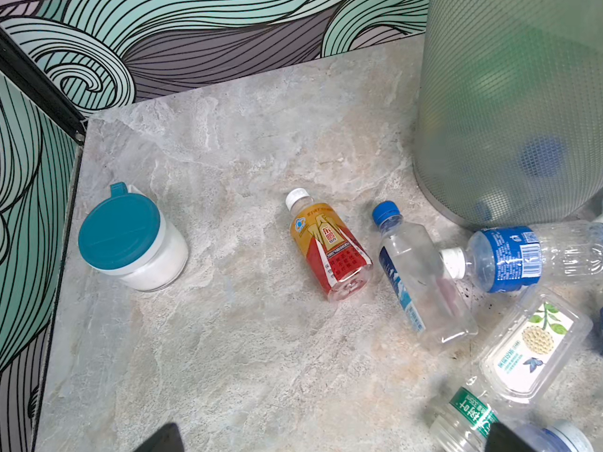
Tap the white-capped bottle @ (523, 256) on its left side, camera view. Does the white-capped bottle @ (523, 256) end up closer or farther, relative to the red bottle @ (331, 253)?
farther

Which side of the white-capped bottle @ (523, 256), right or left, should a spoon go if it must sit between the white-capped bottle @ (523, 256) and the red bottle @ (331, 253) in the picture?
left

